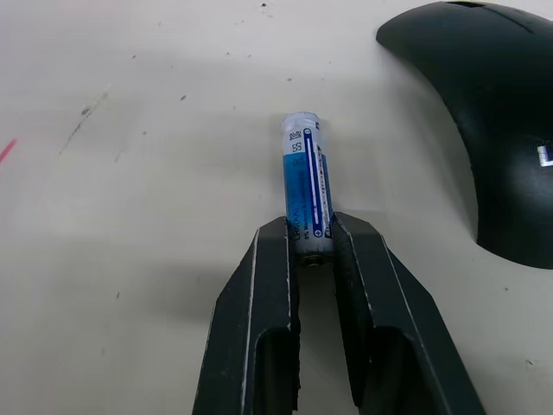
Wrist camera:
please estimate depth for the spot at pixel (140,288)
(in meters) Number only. 0.096
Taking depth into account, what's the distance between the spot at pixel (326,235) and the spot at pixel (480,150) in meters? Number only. 0.051
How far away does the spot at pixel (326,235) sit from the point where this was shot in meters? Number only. 0.091
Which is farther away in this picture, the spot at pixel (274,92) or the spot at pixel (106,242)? spot at pixel (274,92)
